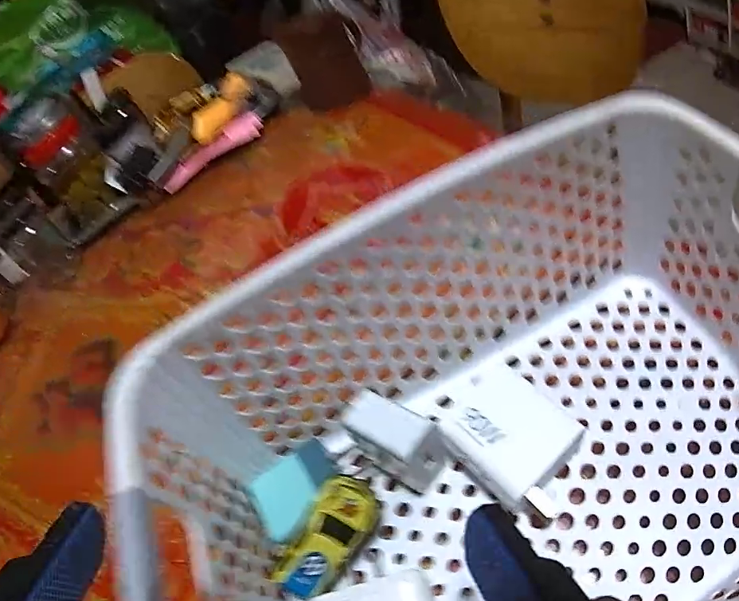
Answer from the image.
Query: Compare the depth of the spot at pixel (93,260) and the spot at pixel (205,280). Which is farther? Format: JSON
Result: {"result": "spot at pixel (93,260)"}
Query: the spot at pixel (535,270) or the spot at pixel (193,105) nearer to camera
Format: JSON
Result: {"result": "spot at pixel (535,270)"}
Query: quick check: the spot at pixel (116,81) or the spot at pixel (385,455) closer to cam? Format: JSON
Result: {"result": "spot at pixel (385,455)"}
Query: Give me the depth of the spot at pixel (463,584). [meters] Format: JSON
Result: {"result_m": 0.201}
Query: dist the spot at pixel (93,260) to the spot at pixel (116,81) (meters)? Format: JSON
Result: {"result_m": 0.594}
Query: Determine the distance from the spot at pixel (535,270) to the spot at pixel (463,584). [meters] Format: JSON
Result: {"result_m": 0.166}
